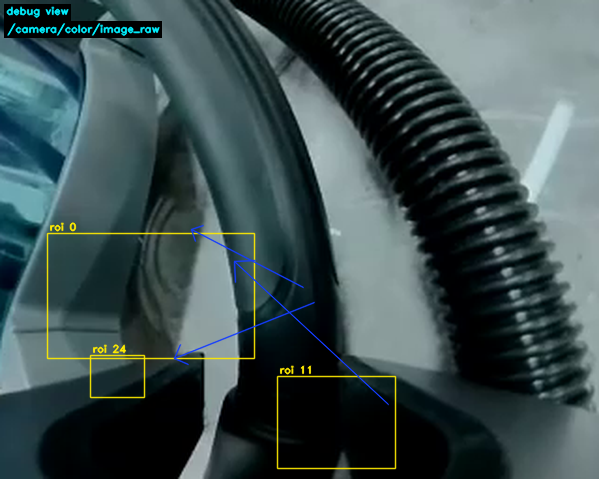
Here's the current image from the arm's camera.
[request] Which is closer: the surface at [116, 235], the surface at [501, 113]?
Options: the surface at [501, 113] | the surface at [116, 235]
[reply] the surface at [501, 113]
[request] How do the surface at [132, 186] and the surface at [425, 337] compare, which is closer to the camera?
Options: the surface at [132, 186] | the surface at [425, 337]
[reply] the surface at [425, 337]
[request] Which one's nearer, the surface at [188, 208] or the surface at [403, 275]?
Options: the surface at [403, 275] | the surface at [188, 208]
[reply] the surface at [403, 275]
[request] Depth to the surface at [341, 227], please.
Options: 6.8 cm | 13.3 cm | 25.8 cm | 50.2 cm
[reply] 13.3 cm
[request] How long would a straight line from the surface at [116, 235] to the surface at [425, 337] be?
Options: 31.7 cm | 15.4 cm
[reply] 15.4 cm
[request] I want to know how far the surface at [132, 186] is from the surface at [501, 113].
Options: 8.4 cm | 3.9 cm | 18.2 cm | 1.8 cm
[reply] 18.2 cm
